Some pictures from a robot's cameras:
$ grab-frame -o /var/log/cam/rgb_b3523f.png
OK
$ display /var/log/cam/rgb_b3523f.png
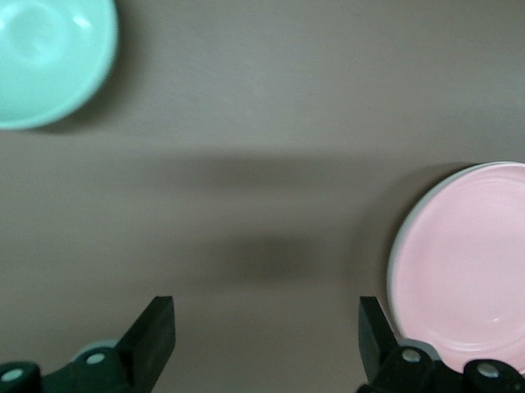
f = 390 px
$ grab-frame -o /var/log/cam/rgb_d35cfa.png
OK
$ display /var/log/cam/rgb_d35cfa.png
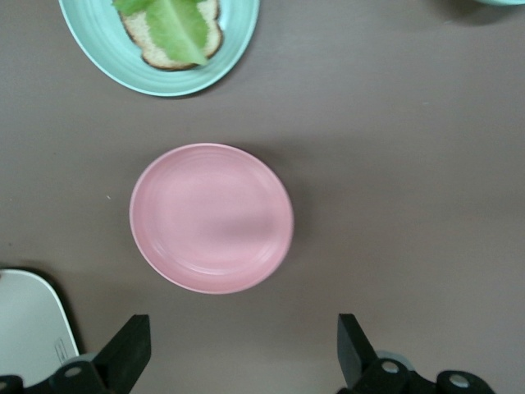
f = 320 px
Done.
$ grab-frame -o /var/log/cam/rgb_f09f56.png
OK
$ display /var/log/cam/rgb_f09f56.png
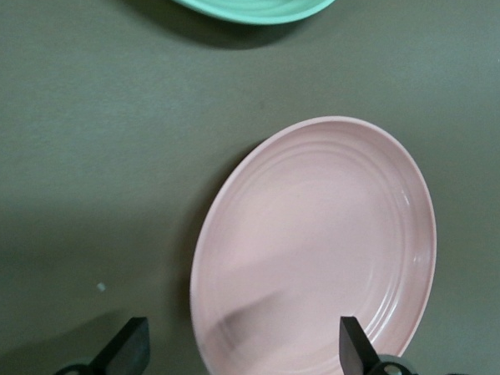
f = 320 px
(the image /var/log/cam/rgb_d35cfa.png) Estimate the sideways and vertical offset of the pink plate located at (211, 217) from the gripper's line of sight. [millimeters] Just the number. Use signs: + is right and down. [-59, -19]
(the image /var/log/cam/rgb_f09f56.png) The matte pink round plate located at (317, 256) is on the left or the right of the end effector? right
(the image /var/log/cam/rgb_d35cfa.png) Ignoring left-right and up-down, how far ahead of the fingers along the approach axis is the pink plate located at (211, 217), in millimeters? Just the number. 250
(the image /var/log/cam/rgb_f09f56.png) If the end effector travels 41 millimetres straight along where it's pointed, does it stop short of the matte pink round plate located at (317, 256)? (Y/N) Y
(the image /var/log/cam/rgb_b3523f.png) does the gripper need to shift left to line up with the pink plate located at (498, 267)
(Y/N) N
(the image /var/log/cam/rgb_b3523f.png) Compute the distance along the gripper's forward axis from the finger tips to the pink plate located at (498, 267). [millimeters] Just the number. 187
